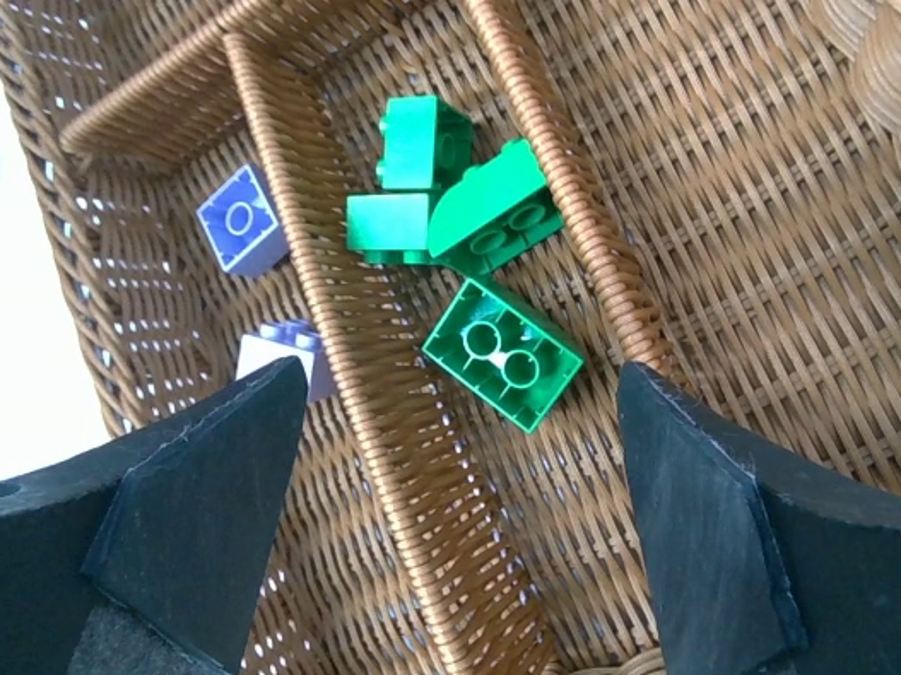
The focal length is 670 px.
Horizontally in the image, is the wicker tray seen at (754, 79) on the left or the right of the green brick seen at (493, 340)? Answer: right
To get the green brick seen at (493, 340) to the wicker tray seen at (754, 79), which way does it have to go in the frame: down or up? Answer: up
